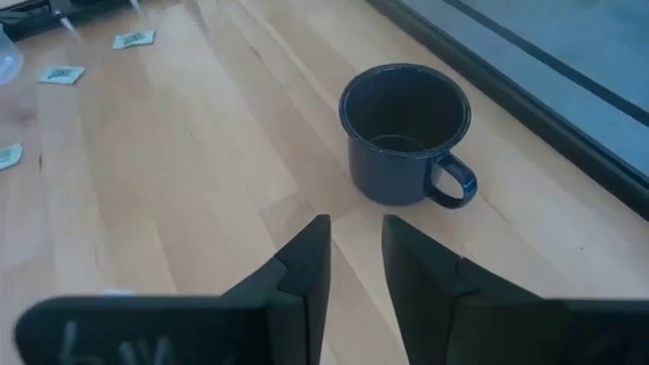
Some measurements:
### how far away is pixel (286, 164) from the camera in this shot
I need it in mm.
349 mm.

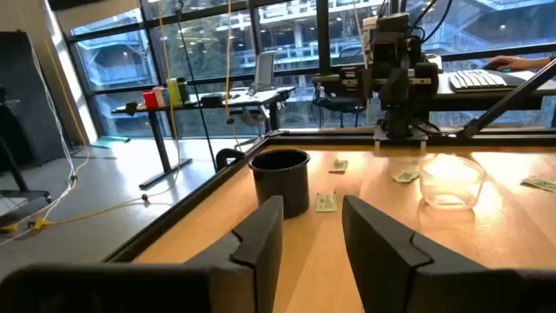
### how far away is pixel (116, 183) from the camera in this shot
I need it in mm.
2787 mm.

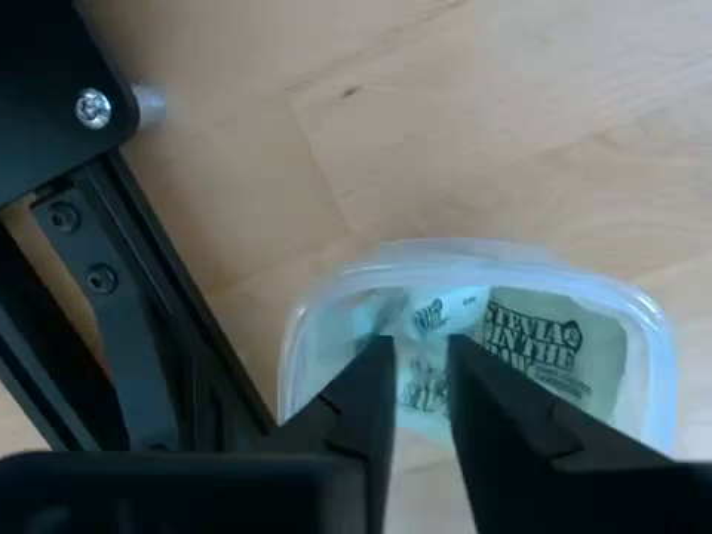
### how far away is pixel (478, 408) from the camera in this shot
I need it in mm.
77 mm.

